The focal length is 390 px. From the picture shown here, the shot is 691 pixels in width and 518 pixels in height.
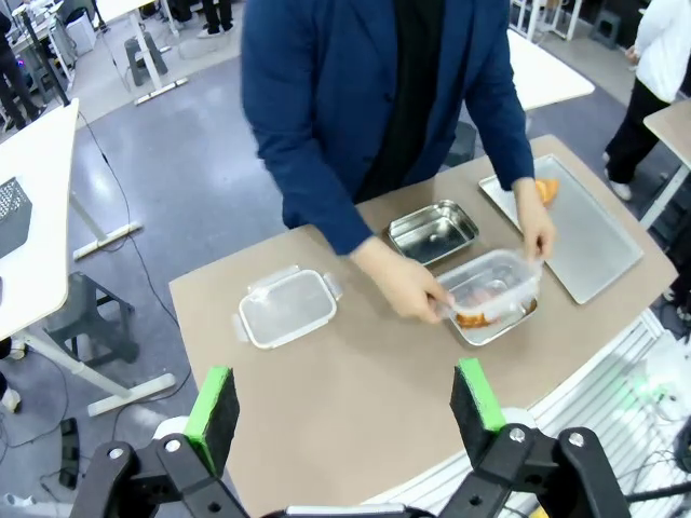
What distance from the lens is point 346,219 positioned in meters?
0.69

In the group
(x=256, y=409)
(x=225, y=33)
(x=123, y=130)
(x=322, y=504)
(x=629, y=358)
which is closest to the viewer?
(x=322, y=504)

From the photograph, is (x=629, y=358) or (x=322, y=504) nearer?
(x=322, y=504)

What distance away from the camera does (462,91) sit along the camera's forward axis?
717 mm

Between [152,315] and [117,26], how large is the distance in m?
4.99

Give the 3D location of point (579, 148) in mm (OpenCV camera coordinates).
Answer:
(1644, -819, 2332)

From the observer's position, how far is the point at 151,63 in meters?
2.67

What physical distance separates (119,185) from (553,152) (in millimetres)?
2492

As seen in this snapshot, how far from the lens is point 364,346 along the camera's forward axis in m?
0.75

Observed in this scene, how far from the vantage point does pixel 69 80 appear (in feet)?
10.83

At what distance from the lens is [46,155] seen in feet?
3.90

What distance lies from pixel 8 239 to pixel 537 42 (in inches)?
173.12

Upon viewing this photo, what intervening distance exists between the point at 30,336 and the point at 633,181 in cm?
334.8

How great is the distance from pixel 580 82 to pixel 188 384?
213.3 centimetres

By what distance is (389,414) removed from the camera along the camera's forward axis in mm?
679

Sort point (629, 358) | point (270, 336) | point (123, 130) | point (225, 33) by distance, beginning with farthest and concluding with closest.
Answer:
point (225, 33) → point (123, 130) → point (629, 358) → point (270, 336)

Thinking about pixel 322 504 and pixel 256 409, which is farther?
pixel 256 409

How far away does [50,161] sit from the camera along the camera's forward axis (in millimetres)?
1166

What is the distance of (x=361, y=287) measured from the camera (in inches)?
32.34

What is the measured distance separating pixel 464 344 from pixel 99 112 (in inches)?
140.26

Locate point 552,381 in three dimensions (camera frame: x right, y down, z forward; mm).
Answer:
(417, 235, 690)

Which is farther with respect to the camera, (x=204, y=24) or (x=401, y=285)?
(x=204, y=24)

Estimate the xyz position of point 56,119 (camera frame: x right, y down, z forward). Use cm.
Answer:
(-130.1, -65.7, 133.8)
